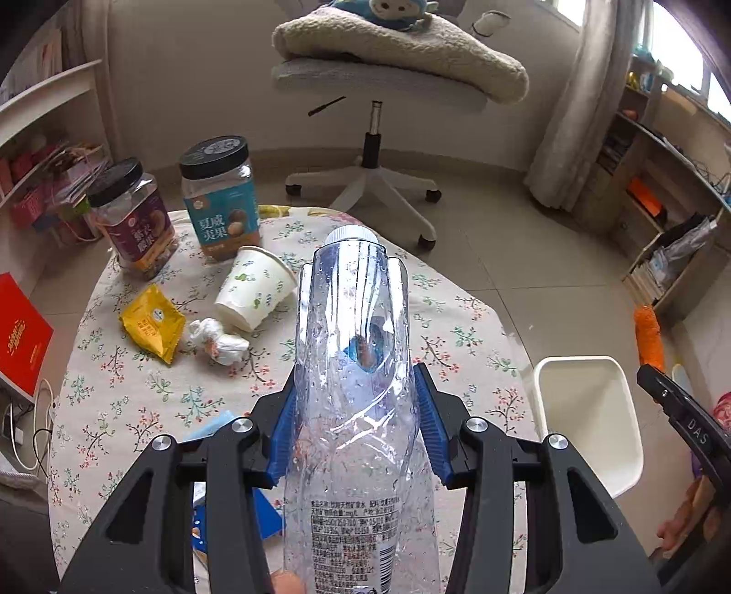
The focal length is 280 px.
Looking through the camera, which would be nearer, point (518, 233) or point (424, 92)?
point (424, 92)

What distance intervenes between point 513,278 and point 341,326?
0.88 meters

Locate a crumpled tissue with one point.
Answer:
[219,341]

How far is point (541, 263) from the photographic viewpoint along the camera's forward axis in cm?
89.4

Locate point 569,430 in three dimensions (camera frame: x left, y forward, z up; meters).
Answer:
(-0.415, 0.398, -0.253)

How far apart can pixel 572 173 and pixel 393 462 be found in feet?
4.94

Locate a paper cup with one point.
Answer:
[256, 286]

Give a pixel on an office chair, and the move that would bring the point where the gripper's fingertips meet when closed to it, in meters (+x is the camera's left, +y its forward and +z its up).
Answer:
(379, 82), offset (-0.039, 0.292, 0.460)

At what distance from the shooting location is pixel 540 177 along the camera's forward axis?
1.07 metres

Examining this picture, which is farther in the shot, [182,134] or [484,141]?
[484,141]

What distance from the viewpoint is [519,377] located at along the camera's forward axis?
0.30 meters

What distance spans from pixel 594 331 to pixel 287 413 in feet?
3.40

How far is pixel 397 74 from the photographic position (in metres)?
0.41

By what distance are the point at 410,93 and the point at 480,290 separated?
55.8 centimetres

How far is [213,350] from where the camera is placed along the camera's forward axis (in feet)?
0.87

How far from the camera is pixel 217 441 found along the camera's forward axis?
0.07 meters

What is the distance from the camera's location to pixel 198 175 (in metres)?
0.27

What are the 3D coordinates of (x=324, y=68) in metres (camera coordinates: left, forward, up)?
(0.069, 0.404, 0.454)

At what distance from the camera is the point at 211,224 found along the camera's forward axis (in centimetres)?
32.3

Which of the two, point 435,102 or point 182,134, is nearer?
point 435,102

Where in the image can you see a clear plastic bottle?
(352, 347)

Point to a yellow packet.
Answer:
[153,322]
